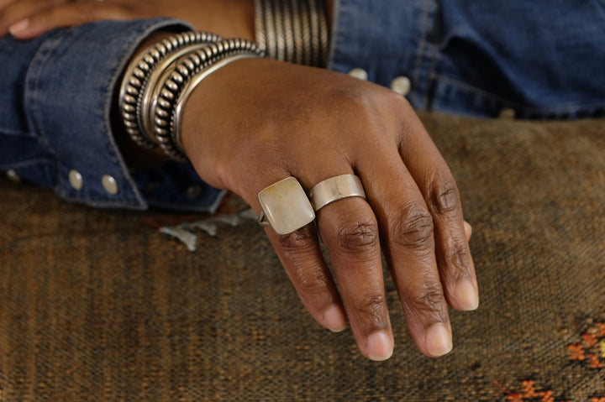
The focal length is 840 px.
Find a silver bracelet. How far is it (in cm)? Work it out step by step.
Pixel: (186, 85)
Edge pixels: (154, 138), (229, 39)
Apparent size = √((229 - 154)² + (138 - 39)²) = 124 px
True size ≈ 5.6 cm
Distance from the camera = focal length · true size / apparent size = 840 · 5.6 / 124 = 37.9 cm
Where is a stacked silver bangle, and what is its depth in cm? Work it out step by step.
Pixel: (172, 84)
Edge pixels: (128, 133), (216, 35)
Apparent size = √((216 - 128)² + (133 - 35)²) = 132 px
True size ≈ 5.9 cm
Distance from the camera = focal length · true size / apparent size = 840 · 5.9 / 132 = 37.5 cm
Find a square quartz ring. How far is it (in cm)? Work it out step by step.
Pixel: (285, 206)
Edge pixels: (268, 186), (302, 227)
Apparent size = √((302 - 268)² + (227 - 186)²) = 53 px
True size ≈ 1.9 cm
Distance from the camera = focal length · true size / apparent size = 840 · 1.9 / 53 = 30.1 cm
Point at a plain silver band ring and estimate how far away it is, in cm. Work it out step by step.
Pixel: (335, 190)
Edge pixels: (309, 198), (360, 183)
Apparent size = √((360 - 309)² + (198 - 183)²) = 53 px
True size ≈ 2.0 cm
Distance from the camera = focal length · true size / apparent size = 840 · 2.0 / 53 = 31.7 cm
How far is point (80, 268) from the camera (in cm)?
38.7
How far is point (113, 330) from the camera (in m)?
0.366
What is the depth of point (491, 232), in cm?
38.8
